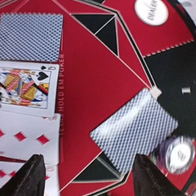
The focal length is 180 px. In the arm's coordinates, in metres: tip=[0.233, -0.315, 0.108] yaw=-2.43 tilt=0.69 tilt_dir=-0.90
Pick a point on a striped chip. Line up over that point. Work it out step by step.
Striped chip: pixel (175, 155)
Where the gripper would land: (86, 140)
Error right in the image ≈ 0.091 m
Error up in the image ≈ -0.018 m
Image right, in the arm's axes = (cos(yaw), sin(yaw)) = (cos(-2.43), sin(-2.43)) = (-0.757, -0.653)
Image up, in the arm's axes = (-sin(yaw), cos(yaw)) = (0.653, -0.757)
Move = error right × image right + error up × image up = 0.091 × (-0.757, -0.653) + (-0.018) × (0.653, -0.757) = (-0.081, -0.046) m
Target = tip + move = (0.233, -0.315) + (-0.081, -0.046) = (0.152, -0.361) m
Distance to move = √((-0.081)² + (-0.046)²) = 0.093 m
Lined up already (within 0.02 m)? 0.093 ≥ 0.02, so no
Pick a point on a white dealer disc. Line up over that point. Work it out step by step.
White dealer disc: pixel (152, 9)
Where the gripper would land: (86, 140)
Error right in the image ≈ 0.089 m
Error up in the image ≈ 0.166 m
Image right, in the arm's axes = (cos(yaw), sin(yaw)) = (cos(-2.43), sin(-2.43)) = (-0.757, -0.653)
Image up, in the arm's axes = (-sin(yaw), cos(yaw)) = (0.653, -0.757)
Move = error right × image right + error up × image up = 0.089 × (-0.757, -0.653) + 0.166 × (0.653, -0.757) = (0.041, -0.184) m
Target = tip + move = (0.233, -0.315) + (0.041, -0.184) = (0.274, -0.499) m
Distance to move = √(0.041² + (-0.184)²) = 0.189 m
Lined up already (within 0.02 m)? 0.189 ≥ 0.02, so no
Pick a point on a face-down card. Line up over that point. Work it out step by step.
Face-down card: pixel (137, 129)
Where the gripper would land: (86, 140)
Error right in the image ≈ 0.057 m
Error up in the image ≈ 0.011 m
Image right, in the arm's axes = (cos(yaw), sin(yaw)) = (cos(-2.43), sin(-2.43)) = (-0.757, -0.653)
Image up, in the arm's axes = (-sin(yaw), cos(yaw)) = (0.653, -0.757)
Move = error right × image right + error up × image up = 0.057 × (-0.757, -0.653) + 0.011 × (0.653, -0.757) = (-0.036, -0.046) m
Target = tip + move = (0.233, -0.315) + (-0.036, -0.046) = (0.197, -0.361) m
Distance to move = √((-0.036)² + (-0.046)²) = 0.058 m
Lined up already (within 0.02 m)? 0.058 ≥ 0.02, so no
